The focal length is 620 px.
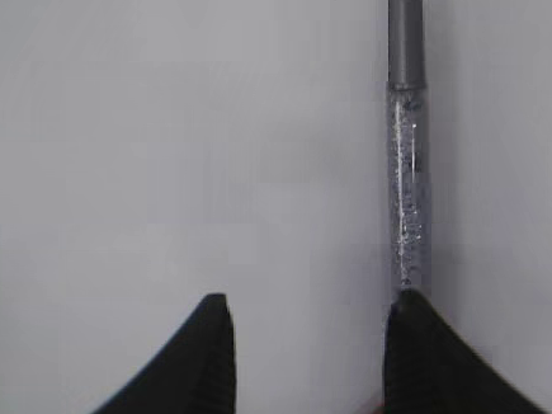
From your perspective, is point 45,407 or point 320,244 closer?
point 320,244

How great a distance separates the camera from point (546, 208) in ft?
0.739

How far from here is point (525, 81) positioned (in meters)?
0.219

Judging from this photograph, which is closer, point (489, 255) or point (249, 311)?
point (489, 255)

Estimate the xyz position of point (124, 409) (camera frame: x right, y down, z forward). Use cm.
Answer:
(-1.9, 2.5, 8.1)

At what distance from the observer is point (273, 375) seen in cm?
26.1

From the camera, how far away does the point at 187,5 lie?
0.788ft

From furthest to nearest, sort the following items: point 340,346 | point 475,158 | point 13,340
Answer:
point 13,340 → point 340,346 → point 475,158

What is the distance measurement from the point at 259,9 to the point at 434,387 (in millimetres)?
183

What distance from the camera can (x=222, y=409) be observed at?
106 mm

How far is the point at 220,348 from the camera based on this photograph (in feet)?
0.332

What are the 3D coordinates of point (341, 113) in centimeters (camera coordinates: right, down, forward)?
(2.5, -3.6, 23.5)

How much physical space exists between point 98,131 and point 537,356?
19.4 centimetres

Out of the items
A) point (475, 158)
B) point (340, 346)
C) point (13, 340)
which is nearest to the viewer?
point (475, 158)

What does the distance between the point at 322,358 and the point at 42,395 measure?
128 millimetres

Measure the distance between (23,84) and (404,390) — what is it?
217mm

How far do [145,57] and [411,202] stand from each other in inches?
4.65

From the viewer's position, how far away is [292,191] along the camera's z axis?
0.802 feet

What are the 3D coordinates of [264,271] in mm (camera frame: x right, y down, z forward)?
(-5, 26, 253)

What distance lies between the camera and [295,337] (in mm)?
256

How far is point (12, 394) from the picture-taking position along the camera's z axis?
0.291 m

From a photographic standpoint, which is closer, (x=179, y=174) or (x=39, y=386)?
(x=179, y=174)

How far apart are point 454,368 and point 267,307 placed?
172 mm
